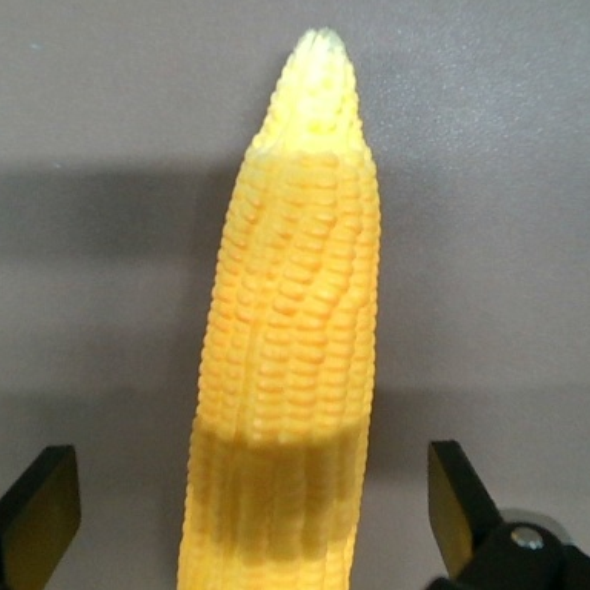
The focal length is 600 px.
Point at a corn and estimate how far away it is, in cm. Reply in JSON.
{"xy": [288, 355], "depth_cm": 13.8}
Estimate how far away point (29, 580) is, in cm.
12.1
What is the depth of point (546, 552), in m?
0.099
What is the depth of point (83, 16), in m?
0.167
